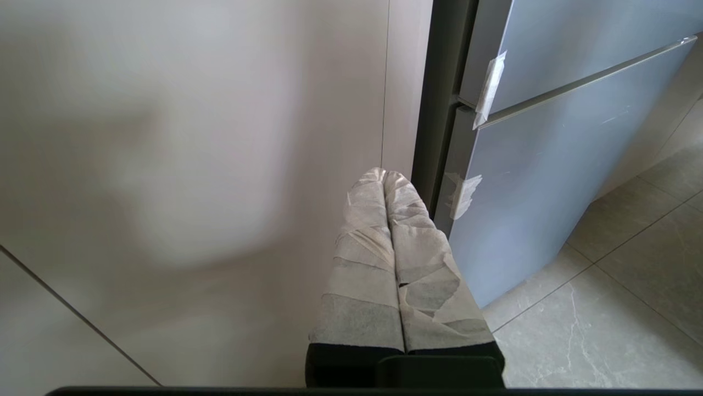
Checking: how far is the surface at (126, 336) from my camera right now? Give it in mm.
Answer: 509mm or so.
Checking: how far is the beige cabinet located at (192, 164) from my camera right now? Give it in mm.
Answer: 402mm or so.
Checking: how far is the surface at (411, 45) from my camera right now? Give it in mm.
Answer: 463mm or so.
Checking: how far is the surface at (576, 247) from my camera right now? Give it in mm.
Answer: 1319mm or so.
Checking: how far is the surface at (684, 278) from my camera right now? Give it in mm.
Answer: 1222mm or so.
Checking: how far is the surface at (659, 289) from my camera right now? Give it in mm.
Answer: 1196mm or so.
